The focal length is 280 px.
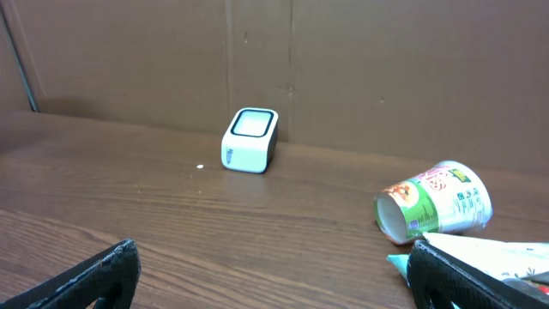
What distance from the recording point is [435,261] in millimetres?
79

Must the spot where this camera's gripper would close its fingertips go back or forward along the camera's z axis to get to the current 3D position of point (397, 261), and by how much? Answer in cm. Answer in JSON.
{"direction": "forward", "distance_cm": 20.2}

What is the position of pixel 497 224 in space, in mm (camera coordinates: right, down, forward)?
(323, 101, 393)

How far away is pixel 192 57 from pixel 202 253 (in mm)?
475

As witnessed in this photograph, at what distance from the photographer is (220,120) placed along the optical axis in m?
0.697

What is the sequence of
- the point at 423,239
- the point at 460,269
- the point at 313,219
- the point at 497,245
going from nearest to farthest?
the point at 460,269 < the point at 497,245 < the point at 423,239 < the point at 313,219

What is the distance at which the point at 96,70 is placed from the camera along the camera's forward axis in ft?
2.473

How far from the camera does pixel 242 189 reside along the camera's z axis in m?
0.475

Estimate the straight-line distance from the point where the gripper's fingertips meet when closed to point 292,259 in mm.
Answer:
258

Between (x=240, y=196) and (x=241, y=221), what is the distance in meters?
0.061

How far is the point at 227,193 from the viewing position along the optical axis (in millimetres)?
460

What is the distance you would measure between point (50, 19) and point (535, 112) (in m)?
1.122

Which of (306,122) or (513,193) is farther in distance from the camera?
(306,122)

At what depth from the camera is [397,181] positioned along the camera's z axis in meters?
0.499

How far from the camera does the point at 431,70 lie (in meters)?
0.514

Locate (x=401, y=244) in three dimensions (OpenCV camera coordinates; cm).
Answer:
(16.1, 11.3, 34.4)

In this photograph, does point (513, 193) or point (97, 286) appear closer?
point (97, 286)

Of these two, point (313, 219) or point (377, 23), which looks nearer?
point (313, 219)

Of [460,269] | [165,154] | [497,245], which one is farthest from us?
[165,154]

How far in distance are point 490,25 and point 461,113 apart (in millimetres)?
154

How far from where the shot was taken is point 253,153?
50.6 centimetres

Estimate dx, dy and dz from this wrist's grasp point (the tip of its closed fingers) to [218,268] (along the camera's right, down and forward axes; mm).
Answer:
(-62, 98, 227)

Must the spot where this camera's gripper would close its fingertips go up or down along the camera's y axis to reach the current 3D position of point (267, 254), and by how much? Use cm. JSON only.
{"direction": "down", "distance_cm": 8.9}

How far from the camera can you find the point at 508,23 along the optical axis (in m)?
0.453

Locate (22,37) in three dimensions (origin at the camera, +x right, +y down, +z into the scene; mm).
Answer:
(-710, -330, 786)

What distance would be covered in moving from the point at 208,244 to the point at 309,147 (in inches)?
13.76

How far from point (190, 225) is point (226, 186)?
107 millimetres
